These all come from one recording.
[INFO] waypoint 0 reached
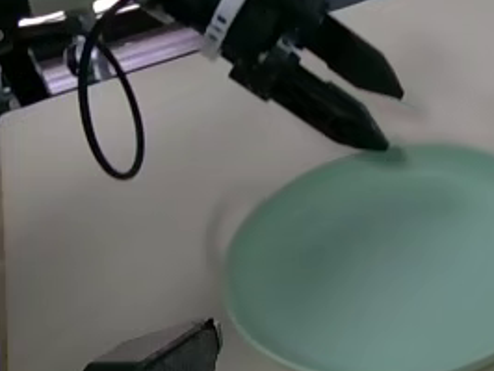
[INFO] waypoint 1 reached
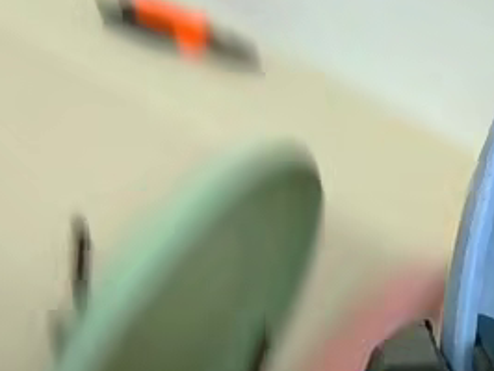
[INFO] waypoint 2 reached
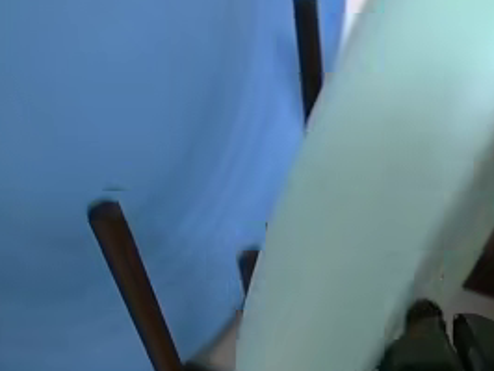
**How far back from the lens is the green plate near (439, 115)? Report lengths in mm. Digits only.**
73

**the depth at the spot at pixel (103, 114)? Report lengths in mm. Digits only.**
208

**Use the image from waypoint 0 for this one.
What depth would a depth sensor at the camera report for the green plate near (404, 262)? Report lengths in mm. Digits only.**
389

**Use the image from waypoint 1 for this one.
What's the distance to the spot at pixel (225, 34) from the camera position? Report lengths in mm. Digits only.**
744

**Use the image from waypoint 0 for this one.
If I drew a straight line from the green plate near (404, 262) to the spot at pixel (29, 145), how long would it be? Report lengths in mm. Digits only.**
345

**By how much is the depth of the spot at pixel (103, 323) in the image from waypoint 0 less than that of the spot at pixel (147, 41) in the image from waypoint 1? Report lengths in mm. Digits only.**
282

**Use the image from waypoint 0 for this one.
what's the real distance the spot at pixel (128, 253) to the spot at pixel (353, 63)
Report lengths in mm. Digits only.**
181

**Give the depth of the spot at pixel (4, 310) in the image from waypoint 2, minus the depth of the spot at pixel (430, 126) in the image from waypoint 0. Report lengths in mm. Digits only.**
-320

